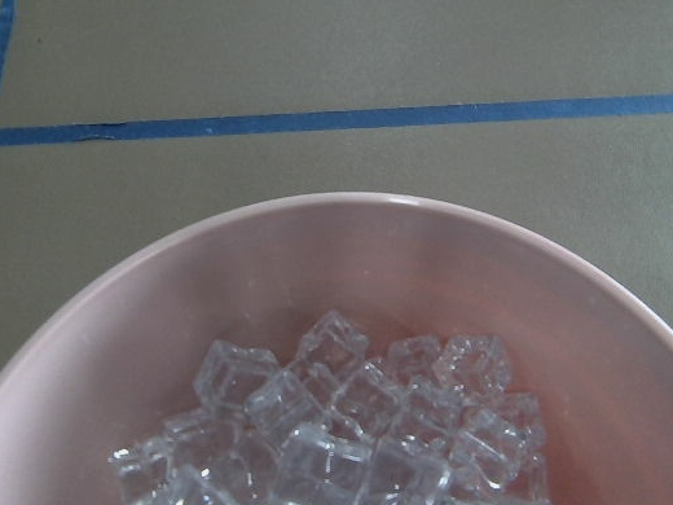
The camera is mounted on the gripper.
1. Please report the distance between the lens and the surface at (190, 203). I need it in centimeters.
27.6 cm
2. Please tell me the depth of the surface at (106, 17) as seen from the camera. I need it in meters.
0.319 m
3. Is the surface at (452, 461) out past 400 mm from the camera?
no
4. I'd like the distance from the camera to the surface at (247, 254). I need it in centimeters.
17.6 cm
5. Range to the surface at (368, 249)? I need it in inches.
7.1 in
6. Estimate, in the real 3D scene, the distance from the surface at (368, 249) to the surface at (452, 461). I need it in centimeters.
7.4 cm
